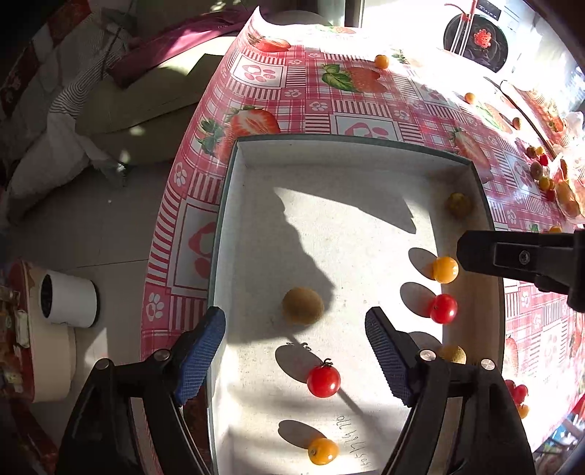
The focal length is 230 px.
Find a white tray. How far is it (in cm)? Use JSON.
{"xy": [347, 141], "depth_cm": 15.8}
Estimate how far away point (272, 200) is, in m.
0.18
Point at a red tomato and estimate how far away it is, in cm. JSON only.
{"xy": [324, 381], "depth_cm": 12.1}
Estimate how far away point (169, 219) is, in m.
0.14
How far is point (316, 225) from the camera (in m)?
0.17
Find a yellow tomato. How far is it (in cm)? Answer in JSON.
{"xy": [445, 269], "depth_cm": 14.1}
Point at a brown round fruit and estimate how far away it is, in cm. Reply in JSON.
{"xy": [302, 305], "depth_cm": 13.2}
